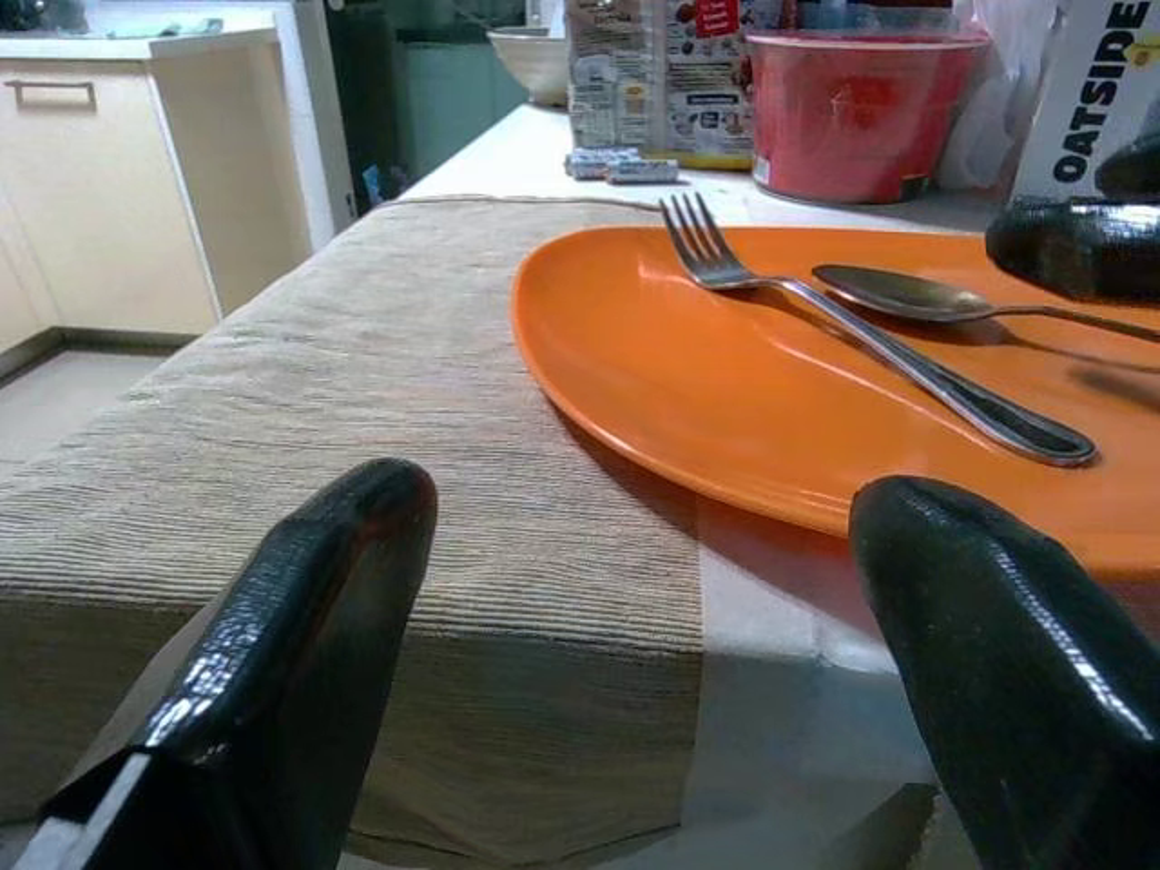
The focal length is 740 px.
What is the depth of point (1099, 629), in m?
0.062
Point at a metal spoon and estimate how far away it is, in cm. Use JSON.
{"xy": [912, 298], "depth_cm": 25.1}
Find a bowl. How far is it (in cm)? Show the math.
Position in the image: (852, 107)
Opposite edges: (754, 116), (952, 116)
Apparent size = 952 - 754 = 198 px
True size ≈ 10.4 cm
Distance = focal length × true size / apparent size = 740 × 10.4 / 198 = 38.9 cm
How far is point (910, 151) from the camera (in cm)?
39.3
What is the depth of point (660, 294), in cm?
27.3
